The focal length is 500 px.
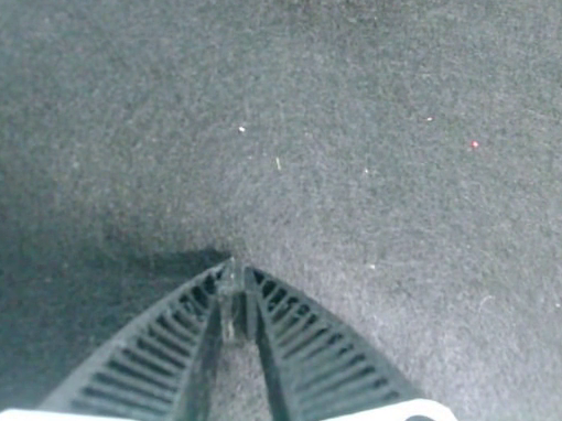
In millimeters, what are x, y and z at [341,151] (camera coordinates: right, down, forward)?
(18, -17, 145)

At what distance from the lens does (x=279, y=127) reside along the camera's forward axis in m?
0.143

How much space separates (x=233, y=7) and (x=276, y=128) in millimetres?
38

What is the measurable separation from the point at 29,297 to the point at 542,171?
15.4cm

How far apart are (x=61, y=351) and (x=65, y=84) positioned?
7.0 centimetres

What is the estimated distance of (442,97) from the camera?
15.3cm

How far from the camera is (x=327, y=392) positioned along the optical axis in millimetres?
87

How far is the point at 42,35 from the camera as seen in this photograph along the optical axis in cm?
13.3

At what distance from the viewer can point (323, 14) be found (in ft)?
0.493

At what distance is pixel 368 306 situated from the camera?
14.2 cm

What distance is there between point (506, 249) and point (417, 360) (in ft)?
0.144

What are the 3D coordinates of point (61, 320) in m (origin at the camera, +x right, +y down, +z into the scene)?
(-0.057, 0.028, 0.129)

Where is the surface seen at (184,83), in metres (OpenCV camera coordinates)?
(-0.027, -0.036, 0.139)

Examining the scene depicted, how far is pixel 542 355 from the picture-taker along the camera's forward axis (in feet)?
0.494

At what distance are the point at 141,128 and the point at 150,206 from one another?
2.2 cm

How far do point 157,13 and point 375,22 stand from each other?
0.066m

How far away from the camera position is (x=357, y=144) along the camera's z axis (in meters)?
0.147

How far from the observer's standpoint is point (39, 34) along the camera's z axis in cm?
13.3
